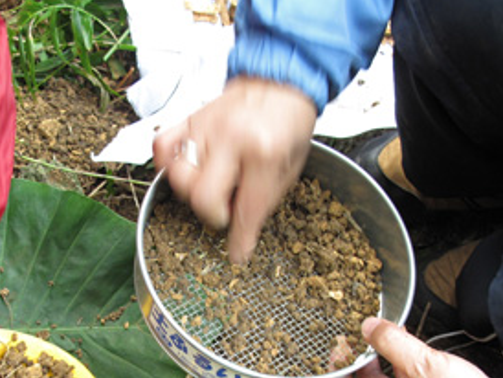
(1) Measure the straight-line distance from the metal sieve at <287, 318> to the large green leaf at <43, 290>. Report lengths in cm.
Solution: I'd say 24.6cm.
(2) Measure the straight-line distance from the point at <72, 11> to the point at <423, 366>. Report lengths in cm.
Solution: I'd say 58.7cm.
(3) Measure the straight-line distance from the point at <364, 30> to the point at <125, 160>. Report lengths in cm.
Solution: I'd say 33.2cm.
